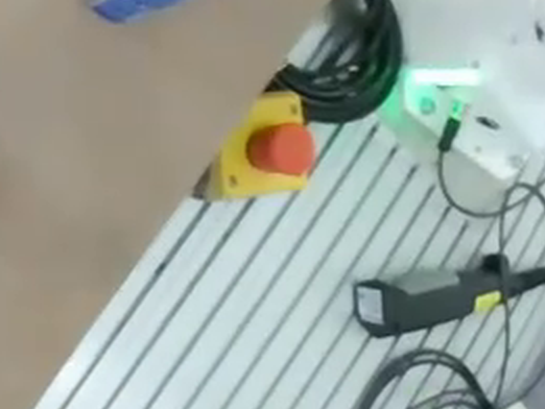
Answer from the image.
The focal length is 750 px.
Please report the distance between the lens and the surface at (272, 291). Report lengths in cm.

64.2cm

By what amount is the surface at (322, 92) deeper than the surface at (40, 311) in cm?

21.7cm

Along the viewing direction, how far away is the surface at (410, 320) in cm?

69.0cm

Which is the far one, the surface at (472, 268) or the surface at (247, 184)?

The surface at (472, 268)

